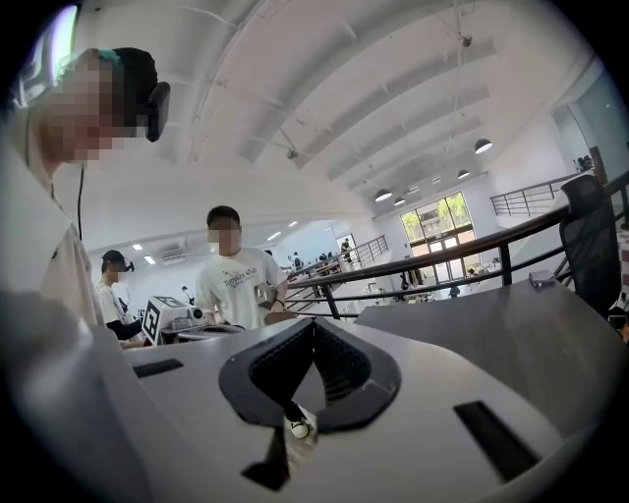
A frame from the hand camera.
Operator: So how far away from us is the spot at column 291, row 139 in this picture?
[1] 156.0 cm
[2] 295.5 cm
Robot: [2] 295.5 cm
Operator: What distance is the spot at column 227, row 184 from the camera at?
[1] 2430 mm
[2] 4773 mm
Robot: [1] 2430 mm
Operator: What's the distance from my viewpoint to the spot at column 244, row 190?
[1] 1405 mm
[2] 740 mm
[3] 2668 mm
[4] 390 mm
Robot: [3] 2668 mm
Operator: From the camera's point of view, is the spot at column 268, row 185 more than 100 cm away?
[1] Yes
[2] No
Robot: [1] Yes
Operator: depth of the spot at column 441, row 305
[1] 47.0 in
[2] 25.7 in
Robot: [2] 25.7 in
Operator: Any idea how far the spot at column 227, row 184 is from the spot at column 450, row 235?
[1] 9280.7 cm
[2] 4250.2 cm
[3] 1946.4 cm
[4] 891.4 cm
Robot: [4] 891.4 cm
